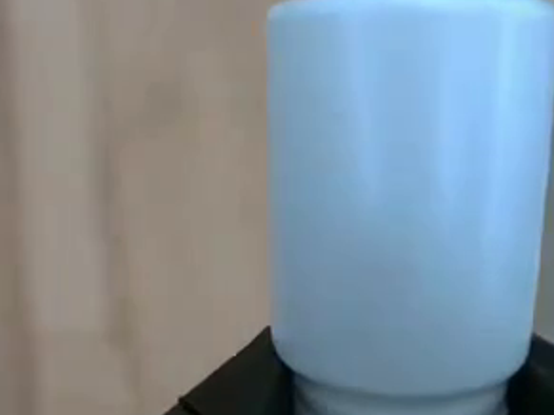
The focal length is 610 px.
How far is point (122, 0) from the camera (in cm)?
35.4
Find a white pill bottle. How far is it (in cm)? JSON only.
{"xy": [410, 69], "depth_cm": 6.8}
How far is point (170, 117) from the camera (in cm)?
34.0
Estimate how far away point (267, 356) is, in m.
0.088
